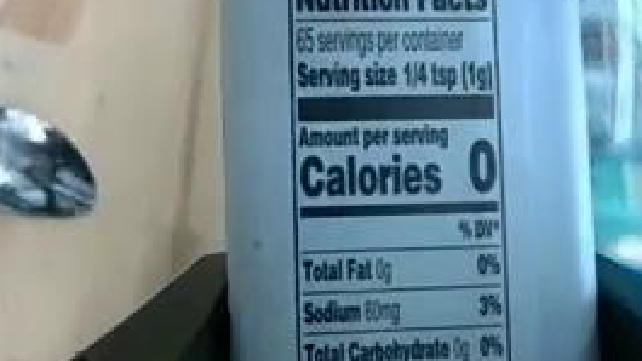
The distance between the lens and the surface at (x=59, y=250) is 12.2 inches.
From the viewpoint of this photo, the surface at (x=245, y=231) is 3.5 inches away.
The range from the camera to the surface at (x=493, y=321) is 3.5 inches.
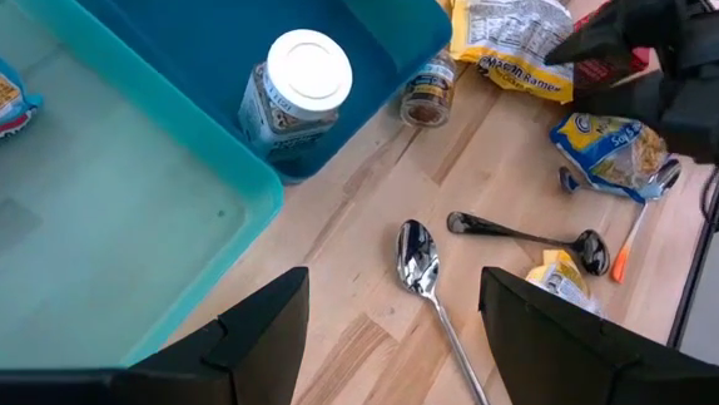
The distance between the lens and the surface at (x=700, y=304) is 18.2 inches.
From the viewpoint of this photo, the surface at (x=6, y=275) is 9.1 inches away.
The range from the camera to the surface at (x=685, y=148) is 11.7 inches.
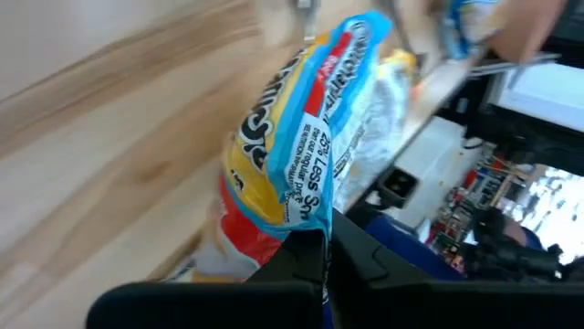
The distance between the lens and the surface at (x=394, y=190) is 16.5 inches.
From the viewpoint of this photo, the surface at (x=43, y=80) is 4.4 inches away.
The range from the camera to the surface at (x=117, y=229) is 6.5 inches.
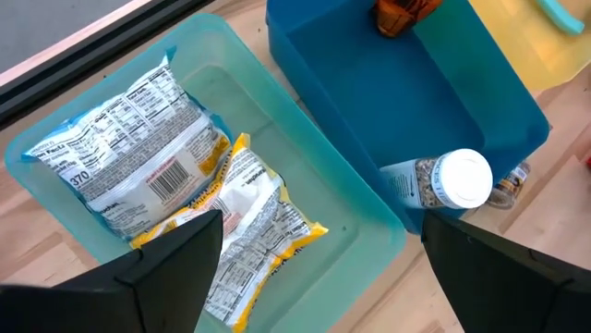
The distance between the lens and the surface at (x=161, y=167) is 9.0 inches.
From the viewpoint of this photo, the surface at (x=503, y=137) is 13.1 inches away.
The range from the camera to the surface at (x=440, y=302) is 12.6 inches.
